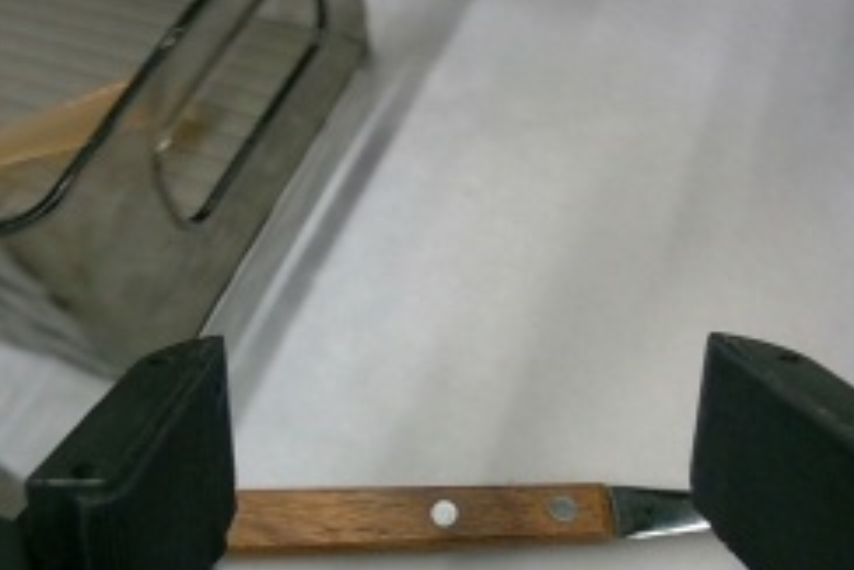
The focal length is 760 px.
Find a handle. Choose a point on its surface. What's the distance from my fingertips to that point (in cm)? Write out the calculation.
Where the fingertips would meet: at (470, 383), depth ~ 11.4 cm
Handle: at (365, 519), depth ~ 17.7 cm
Forward = object depth - fingertip depth = 17.7 - 11.4 = 6.3 cm
Right of the fingertips ~ -1.9 cm
Down from the fingertips ~ 3.6 cm
Straight-line distance = sqrt(forward**2 + right**2 + down**2) = sqrt(6.3**2 + (-1.9)**2 + 3.6**2) = 7.5 cm
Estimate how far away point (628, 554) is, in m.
0.179
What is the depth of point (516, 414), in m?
0.198
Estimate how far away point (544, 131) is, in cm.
24.6
